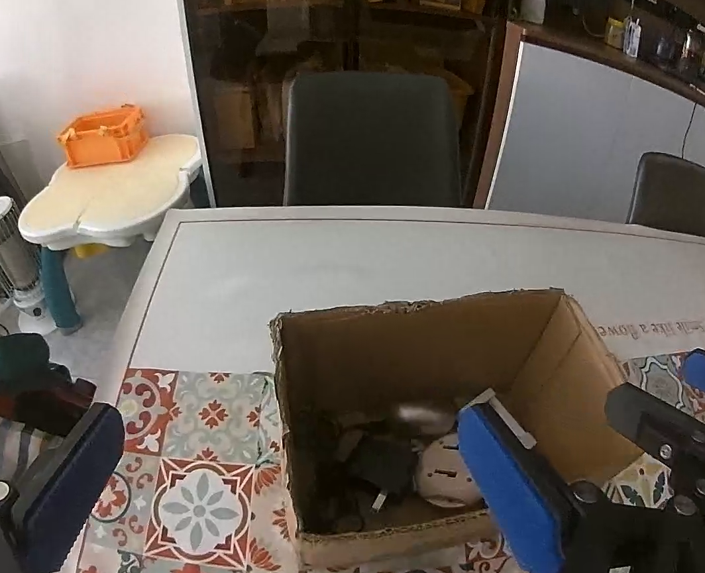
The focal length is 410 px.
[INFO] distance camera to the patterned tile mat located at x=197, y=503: 30.4 cm.
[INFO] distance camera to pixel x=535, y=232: 61.8 cm.
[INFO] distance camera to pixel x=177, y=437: 34.6 cm.
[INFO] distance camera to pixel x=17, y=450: 30.4 cm.
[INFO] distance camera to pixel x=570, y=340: 29.7 cm.
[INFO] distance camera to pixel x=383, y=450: 31.6 cm.
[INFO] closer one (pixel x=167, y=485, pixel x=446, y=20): Pixel x=167, y=485.
